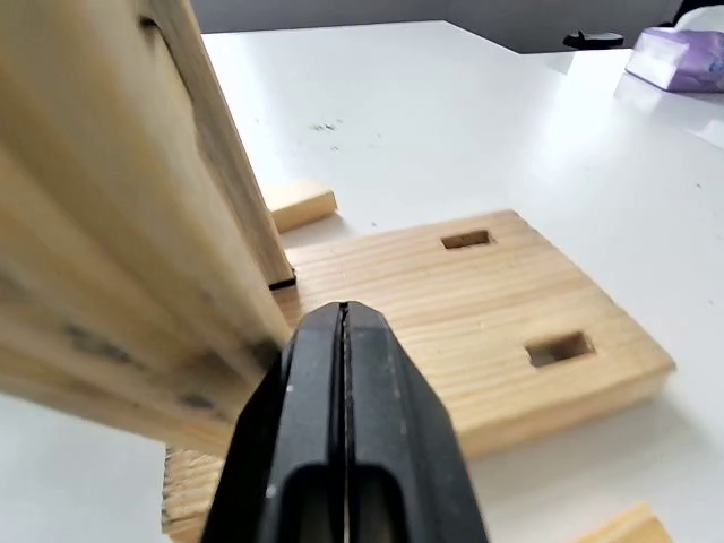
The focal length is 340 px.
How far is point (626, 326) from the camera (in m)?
0.17
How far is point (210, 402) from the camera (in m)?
0.08
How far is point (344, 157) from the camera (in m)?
0.35
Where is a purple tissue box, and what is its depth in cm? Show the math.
Location: (682, 61)
Edge pixels: (674, 91), (677, 31)
Apparent size = √((677 − 674)² + (91 − 31)²) = 60 px
Actual size ≈ 8.2 cm
Depth = focal length × actual size ÷ apparent size = 340 × 8.2 ÷ 60 = 46.5 cm
